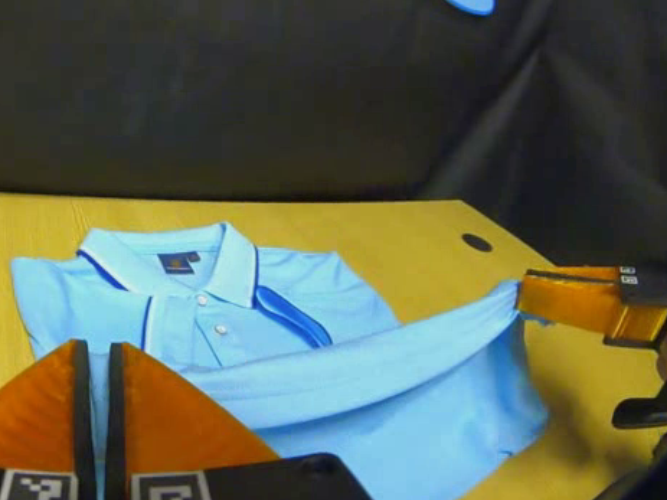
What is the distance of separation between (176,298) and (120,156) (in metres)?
0.186

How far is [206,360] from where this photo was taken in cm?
30.3

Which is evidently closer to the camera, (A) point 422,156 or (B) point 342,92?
(B) point 342,92

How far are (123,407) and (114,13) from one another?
36.7 centimetres

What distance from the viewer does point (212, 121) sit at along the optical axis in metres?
0.444

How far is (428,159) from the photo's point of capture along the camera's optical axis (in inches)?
28.13

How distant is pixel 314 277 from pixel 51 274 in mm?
240

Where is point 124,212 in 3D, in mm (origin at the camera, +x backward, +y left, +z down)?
(-431, 211, -41)

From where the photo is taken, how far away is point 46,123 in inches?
13.31

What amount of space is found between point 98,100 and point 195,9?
5.31 inches

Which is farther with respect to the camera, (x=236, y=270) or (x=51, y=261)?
(x=236, y=270)

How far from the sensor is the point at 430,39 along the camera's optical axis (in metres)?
0.567

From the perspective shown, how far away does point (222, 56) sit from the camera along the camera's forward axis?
40.3 cm

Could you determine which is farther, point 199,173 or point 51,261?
point 199,173

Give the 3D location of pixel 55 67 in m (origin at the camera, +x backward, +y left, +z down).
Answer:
(-0.309, 0.228, -0.178)

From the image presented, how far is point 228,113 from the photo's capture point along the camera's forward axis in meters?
0.449

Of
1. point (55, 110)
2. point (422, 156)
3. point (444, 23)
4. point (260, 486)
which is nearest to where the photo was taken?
point (260, 486)

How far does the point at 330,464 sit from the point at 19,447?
2.57 inches

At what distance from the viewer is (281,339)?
352 mm

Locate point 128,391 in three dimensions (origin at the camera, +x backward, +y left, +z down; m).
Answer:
(-0.113, 0.050, 0.046)

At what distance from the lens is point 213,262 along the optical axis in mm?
404

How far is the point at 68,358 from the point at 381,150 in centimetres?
56.7

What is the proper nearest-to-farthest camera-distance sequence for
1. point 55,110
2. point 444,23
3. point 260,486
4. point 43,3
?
point 260,486 → point 43,3 → point 55,110 → point 444,23
